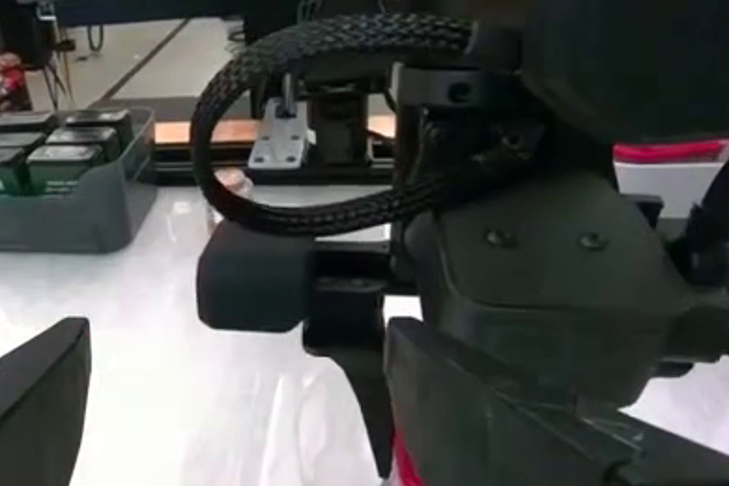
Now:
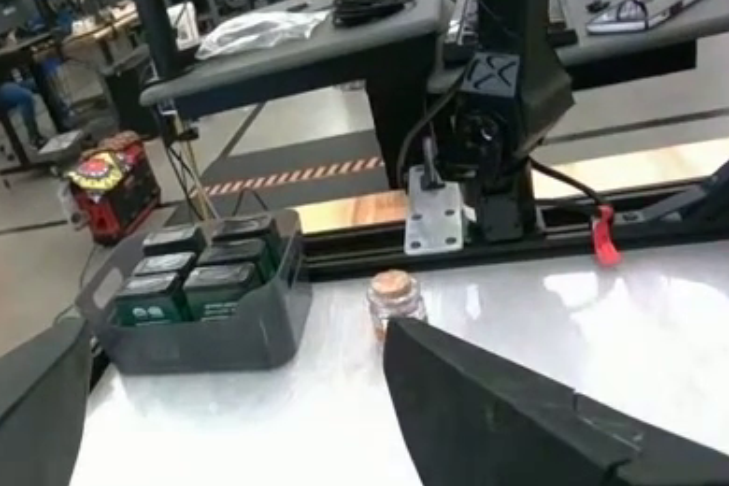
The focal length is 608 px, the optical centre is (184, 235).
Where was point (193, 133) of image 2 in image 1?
[70, 45]
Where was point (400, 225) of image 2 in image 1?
[250, 144]
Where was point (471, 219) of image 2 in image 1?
[312, 142]
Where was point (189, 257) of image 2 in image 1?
[39, 136]
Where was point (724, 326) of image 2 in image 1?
hidden
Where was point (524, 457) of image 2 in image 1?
on the gripper
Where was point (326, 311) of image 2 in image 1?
[167, 210]
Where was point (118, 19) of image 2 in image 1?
out of view
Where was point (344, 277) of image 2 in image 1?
[189, 184]
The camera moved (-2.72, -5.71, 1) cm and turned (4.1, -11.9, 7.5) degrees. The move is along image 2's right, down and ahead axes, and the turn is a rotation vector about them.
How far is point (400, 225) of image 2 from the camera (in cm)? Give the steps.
Match in image 1: (250, 144)
Lens distortion: small
Corrected for the turn = (250, 144) rotated by (-4.1, 11.9, -7.5) degrees = (371, 169)
Disparity in y = 169 - 225 = -56 px
Pixels from centre = 169 - 235 = -66 px
Depth = (focal length * move down - pixels from centre * move ahead) / disparity = (608 * (-5.71) - (-66) * 1) / (-56) = (-3471.68 - (-66)) / (-56) = -3405.68 / (-56) = 60.8 cm
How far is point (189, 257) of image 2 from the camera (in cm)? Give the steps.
Match in image 1: (39, 136)
Lens distortion: small
Corrected for the turn = (39, 136) rotated by (-4.1, 11.9, -7.5) degrees = (160, 193)
Disparity in y = 193 - 257 = -64 px
Pixels from centre = 193 - 235 = -42 px
Depth = (focal length * move down - pixels from centre * move ahead) / disparity = (608 * (-5.71) - (-42) * 1) / (-64) = (-3471.68 - (-42)) / (-64) = -3429.68 / (-64) = 53.6 cm
